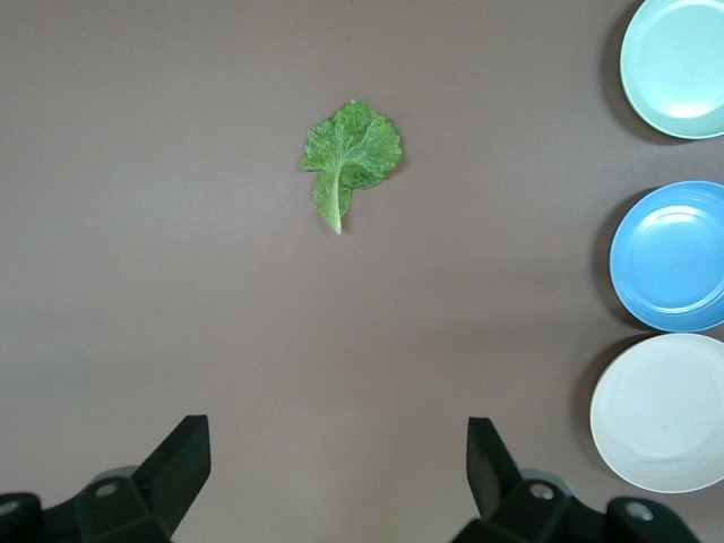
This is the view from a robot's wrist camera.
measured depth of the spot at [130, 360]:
63.3 cm
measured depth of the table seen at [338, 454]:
63.7 cm
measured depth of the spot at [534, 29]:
55.9 cm
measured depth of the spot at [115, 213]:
60.9 cm
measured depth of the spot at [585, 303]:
59.7 cm
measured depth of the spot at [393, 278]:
60.4 cm
